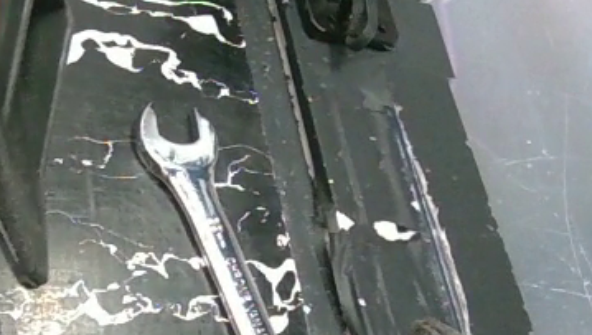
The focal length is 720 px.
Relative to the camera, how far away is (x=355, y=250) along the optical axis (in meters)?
0.395

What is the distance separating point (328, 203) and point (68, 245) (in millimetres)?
154

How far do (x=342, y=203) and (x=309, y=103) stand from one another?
66 millimetres

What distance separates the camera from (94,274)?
304 mm

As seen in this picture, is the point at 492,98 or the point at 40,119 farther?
the point at 492,98

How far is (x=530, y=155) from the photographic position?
51.4 centimetres

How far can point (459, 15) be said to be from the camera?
1.819 ft

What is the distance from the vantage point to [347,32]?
0.463 m

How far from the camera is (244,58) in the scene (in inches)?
16.48

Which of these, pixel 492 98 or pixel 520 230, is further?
pixel 492 98

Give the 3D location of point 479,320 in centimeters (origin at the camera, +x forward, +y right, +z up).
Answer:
(41.2, 10.3, -8.8)

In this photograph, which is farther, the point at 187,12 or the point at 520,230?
the point at 520,230

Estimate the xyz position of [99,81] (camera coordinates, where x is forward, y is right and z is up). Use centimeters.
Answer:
(35.7, -9.9, 4.3)

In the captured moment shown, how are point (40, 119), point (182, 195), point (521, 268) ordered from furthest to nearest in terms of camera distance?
point (521, 268), point (182, 195), point (40, 119)

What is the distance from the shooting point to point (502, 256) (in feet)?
1.471

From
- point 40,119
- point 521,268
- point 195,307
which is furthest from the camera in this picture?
point 521,268

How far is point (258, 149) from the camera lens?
389mm

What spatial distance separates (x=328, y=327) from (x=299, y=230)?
0.055 metres

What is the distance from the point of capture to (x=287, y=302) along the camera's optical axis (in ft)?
1.153

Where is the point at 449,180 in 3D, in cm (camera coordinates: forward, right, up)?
(45.7, 9.3, -0.9)

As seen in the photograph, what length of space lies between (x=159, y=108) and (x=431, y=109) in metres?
0.195

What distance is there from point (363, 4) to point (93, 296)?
0.269m

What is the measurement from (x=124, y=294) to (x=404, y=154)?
8.29 inches
